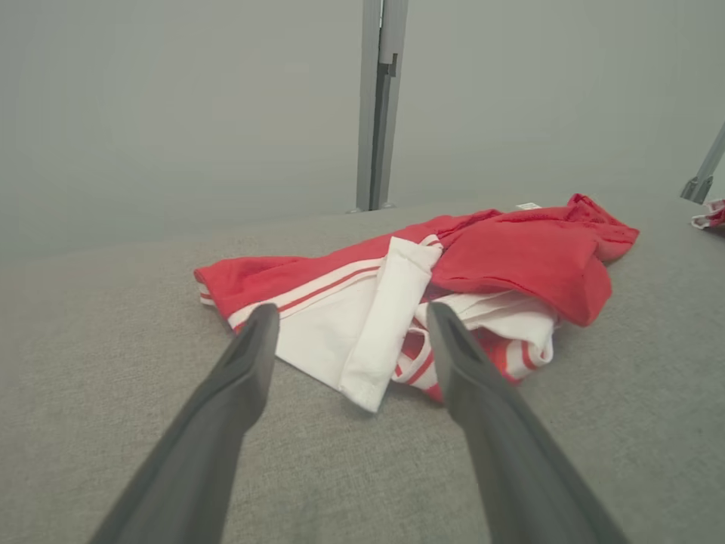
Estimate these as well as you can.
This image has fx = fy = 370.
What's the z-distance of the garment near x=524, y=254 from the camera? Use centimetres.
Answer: roughly 21.7 centimetres
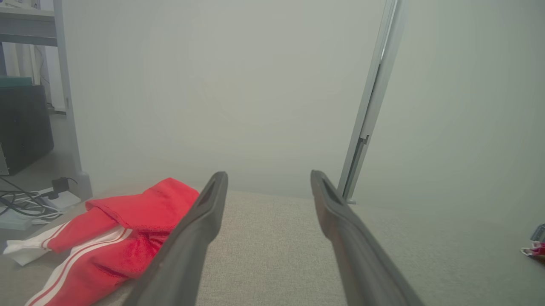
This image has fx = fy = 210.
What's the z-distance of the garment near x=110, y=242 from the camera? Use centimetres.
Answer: roughly 24.4 centimetres
